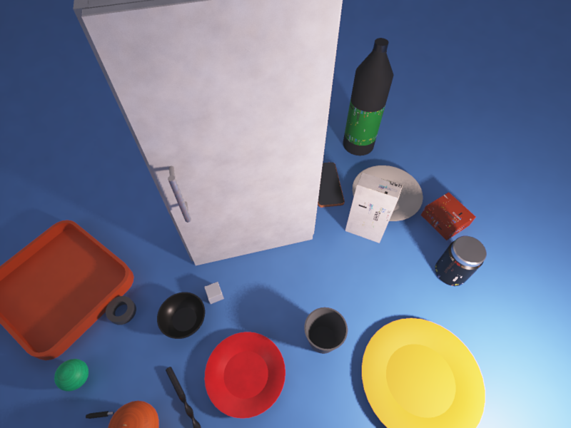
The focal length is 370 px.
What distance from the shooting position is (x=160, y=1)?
38.8cm

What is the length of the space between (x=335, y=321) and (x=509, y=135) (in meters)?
0.788

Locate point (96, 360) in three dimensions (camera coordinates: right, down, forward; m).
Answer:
(-0.373, 0.290, 0.736)

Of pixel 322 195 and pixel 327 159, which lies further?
pixel 327 159

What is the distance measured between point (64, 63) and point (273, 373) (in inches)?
48.54

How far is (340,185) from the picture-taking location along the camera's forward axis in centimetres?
97.0

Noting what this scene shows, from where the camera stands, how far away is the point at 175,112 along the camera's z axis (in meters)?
0.495

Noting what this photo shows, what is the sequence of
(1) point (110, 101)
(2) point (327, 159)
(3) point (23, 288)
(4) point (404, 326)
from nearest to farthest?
1. (4) point (404, 326)
2. (3) point (23, 288)
3. (2) point (327, 159)
4. (1) point (110, 101)

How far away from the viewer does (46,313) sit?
2.579 feet

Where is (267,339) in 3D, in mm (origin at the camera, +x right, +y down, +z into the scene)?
(-36, 250, 739)

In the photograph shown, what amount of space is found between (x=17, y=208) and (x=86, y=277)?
299 millimetres

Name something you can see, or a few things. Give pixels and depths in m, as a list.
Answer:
- bottle [368, 100]: 0.880 m
- plate [422, 377]: 0.715 m
- bowl [180, 315]: 0.782 m

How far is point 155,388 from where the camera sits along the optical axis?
708 mm

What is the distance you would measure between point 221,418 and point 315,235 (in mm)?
429

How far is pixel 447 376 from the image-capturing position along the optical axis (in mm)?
716

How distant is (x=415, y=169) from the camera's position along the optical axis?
3.313ft

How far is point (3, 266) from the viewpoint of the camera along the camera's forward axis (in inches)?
32.13

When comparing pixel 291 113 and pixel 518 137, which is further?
pixel 518 137
